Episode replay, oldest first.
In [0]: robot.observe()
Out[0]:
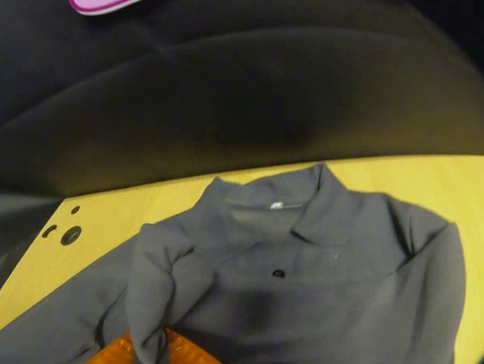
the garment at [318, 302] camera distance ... 230 millimeters
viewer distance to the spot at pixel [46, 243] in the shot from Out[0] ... 412 millimeters
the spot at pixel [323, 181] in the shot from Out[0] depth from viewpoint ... 371 millimeters
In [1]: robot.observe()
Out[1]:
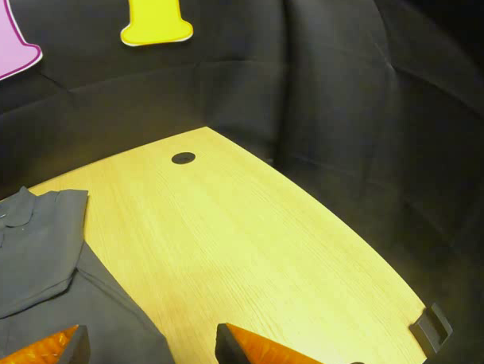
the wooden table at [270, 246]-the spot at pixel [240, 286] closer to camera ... the spot at pixel [240, 286]
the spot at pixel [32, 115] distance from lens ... 383 millimeters
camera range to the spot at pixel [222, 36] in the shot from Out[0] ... 224 millimeters
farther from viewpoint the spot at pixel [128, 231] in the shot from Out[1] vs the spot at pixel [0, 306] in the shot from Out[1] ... the spot at pixel [128, 231] in the shot from Out[1]
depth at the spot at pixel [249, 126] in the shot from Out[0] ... 344 millimeters
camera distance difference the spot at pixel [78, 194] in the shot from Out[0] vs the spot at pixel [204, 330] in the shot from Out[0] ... 296 millimeters
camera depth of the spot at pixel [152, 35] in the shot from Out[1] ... 446 millimeters
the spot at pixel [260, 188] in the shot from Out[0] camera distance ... 394 millimeters
